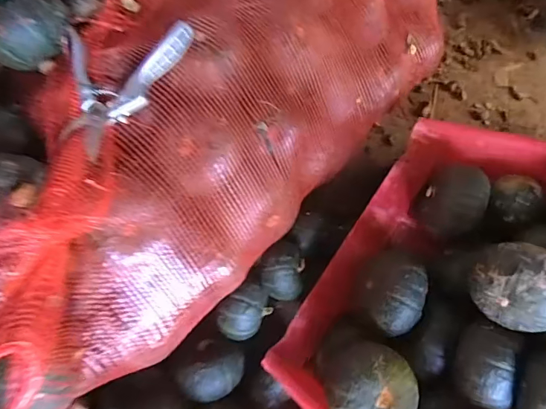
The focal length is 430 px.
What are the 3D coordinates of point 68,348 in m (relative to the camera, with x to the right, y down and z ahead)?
(-0.193, 0.136, 0.405)

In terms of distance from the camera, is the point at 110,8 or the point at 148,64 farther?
the point at 110,8

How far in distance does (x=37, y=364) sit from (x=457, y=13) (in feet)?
2.72

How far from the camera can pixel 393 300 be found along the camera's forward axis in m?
0.50

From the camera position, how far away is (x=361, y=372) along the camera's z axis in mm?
460

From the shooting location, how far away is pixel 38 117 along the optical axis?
496 millimetres

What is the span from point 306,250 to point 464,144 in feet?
0.84

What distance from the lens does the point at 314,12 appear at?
0.56 meters

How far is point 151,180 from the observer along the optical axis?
0.48 meters

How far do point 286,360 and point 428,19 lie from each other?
1.711 ft

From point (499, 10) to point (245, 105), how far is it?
573 millimetres

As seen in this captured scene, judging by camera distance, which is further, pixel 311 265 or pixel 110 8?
pixel 311 265

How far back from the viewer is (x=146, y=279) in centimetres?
48.0

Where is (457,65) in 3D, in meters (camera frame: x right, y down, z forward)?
(0.325, -0.245, 0.753)

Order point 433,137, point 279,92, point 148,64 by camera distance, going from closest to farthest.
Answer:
point 148,64, point 279,92, point 433,137

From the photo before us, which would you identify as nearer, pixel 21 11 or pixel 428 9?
pixel 21 11

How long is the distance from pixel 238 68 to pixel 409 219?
304 mm

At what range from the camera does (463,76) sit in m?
0.75

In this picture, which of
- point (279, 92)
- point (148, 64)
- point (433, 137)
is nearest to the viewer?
point (148, 64)

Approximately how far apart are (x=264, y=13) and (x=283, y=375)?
45.0cm

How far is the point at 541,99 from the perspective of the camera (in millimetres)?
733

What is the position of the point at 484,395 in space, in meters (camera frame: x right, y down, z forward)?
(0.222, 0.200, 0.449)

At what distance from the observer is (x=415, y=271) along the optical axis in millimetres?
512
